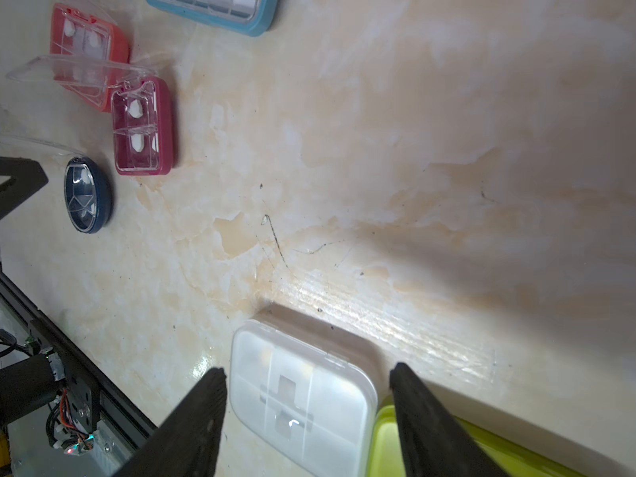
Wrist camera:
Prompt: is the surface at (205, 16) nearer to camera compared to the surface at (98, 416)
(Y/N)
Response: Y

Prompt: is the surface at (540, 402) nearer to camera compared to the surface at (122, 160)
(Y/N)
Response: Y

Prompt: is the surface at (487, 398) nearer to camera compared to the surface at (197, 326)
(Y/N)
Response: Y

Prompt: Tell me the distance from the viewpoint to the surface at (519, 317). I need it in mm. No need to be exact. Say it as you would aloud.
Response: One hundred twenty-three millimetres

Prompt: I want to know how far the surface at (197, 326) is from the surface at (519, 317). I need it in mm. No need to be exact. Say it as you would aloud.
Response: Two hundred twenty-three millimetres

